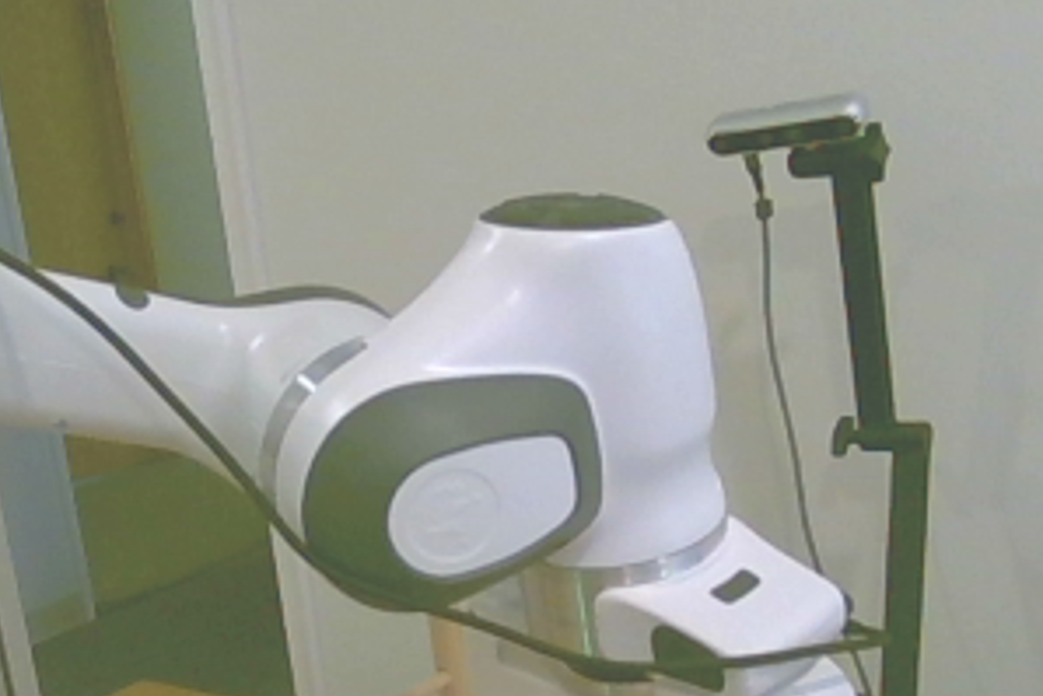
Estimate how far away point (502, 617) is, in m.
0.621
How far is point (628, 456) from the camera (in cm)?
49.9
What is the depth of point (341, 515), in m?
0.465
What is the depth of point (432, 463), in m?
0.457
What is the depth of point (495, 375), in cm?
47.0
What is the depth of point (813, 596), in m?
0.516
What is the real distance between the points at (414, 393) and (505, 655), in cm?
20.7
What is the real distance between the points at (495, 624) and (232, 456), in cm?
15.3
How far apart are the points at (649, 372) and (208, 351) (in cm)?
17.6
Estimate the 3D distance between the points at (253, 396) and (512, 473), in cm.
11.7
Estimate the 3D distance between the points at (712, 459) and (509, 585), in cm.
12.5
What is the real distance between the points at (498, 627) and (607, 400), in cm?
16.7
